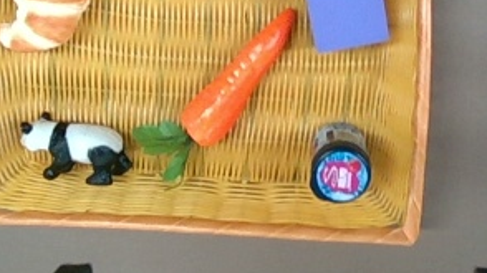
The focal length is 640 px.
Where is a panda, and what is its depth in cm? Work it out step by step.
Pixel: (77, 143)
Edge pixels: (22, 140), (132, 166)
Size in the image = sqrt((132 - 22)^2 + (166 - 140)^2) = 113 px
Actual size: about 9.6 cm
Depth = focal length * actual size / size in the image = 640 * 9.6 / 113 = 54.4 cm
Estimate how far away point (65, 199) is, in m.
0.55
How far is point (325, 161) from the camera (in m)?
0.51
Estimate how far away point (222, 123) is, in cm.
55.6
